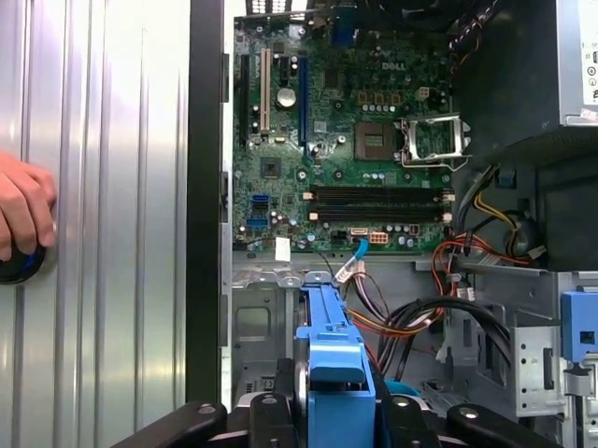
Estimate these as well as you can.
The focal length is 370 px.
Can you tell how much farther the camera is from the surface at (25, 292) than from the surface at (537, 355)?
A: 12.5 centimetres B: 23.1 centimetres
A
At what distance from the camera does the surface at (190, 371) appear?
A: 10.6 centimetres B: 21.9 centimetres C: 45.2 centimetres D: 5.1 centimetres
B
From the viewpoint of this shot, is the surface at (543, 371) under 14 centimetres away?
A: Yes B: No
B
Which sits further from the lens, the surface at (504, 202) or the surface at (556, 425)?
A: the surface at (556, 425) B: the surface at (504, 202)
B
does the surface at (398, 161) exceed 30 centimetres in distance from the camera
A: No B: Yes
B
